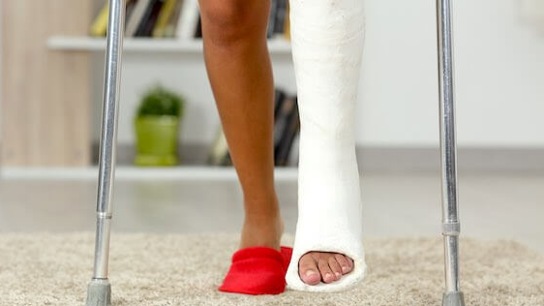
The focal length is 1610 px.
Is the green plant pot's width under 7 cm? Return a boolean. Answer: false
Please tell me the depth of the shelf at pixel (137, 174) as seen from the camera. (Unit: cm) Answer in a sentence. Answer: Looking through the camera, the shelf at pixel (137, 174) is about 454 cm away.
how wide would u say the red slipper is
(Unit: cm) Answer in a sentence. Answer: The true width of the red slipper is 9 cm.
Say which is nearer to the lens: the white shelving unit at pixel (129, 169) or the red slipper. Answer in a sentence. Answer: Between the red slipper and the white shelving unit at pixel (129, 169), the nearer to the camera turns out to be the red slipper.
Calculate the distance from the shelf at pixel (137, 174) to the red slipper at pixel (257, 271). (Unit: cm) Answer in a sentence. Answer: The red slipper at pixel (257, 271) lies at a distance from the shelf at pixel (137, 174) of about 179 cm.
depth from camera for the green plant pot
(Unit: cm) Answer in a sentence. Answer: Looking through the camera, the green plant pot is about 464 cm away.
